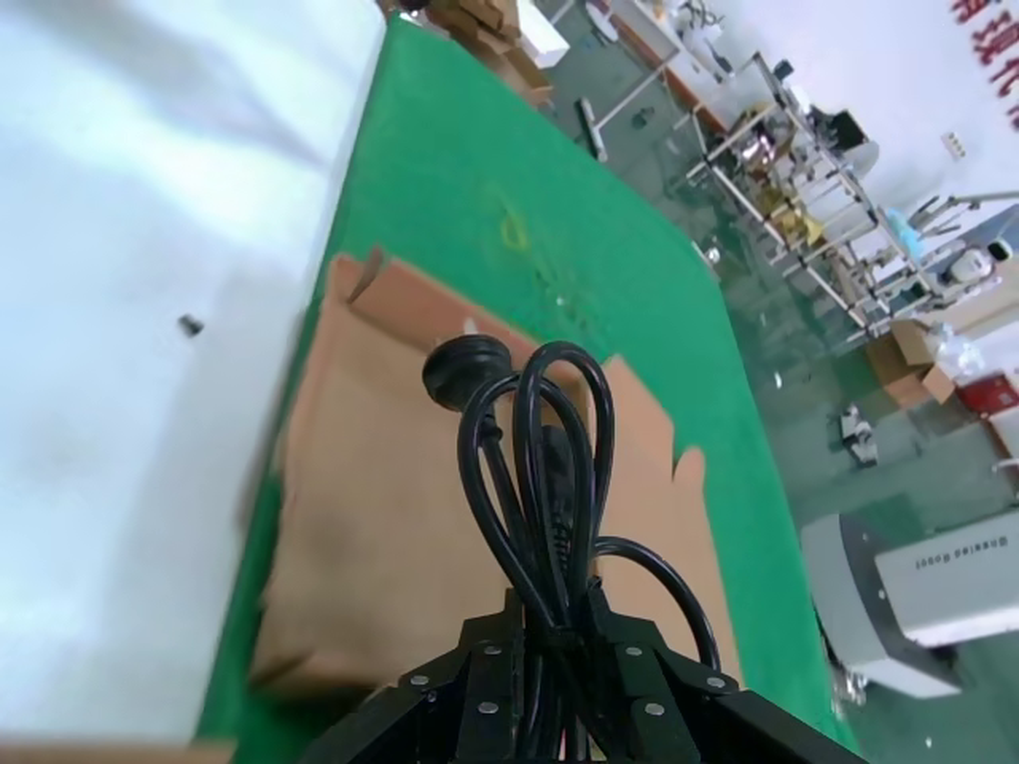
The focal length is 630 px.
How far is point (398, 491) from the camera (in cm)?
37.7
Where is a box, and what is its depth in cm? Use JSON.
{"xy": [911, 378], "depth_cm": 491.8}
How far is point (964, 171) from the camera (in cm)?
532.9
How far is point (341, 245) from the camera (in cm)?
44.3
